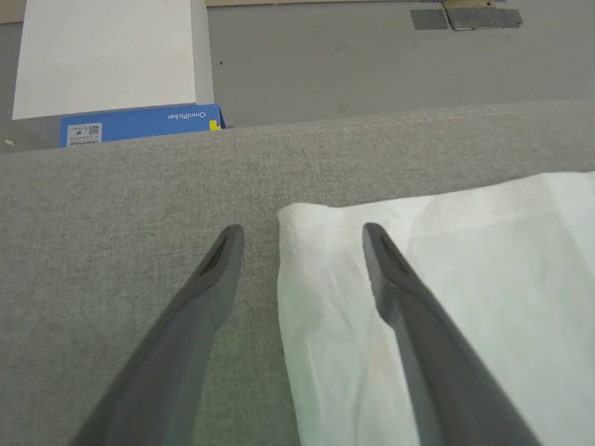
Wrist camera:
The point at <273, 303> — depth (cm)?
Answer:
Around 12.4 cm
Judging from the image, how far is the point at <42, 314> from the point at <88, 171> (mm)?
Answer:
Around 64 mm
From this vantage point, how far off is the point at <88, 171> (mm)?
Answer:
Around 138 mm
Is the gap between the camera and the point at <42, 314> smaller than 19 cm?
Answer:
Yes
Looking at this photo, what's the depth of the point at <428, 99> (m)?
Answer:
Around 0.585 m
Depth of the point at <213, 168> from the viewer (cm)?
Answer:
Around 14.2 cm
